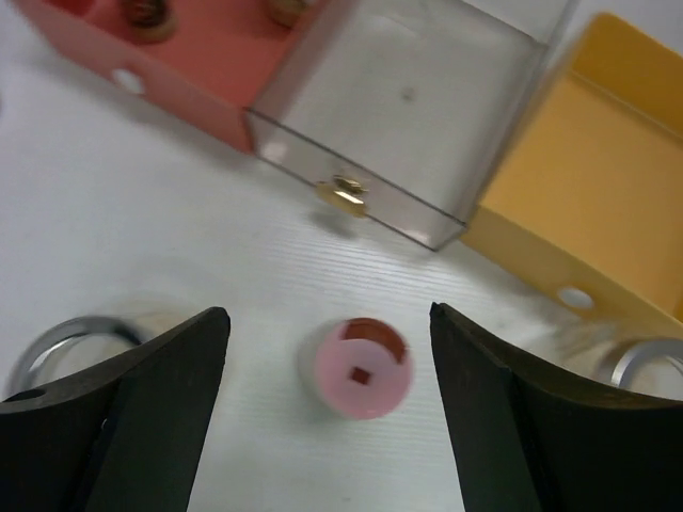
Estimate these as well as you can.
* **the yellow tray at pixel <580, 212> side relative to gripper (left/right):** right
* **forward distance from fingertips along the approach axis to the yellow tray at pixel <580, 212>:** 6.4 inches
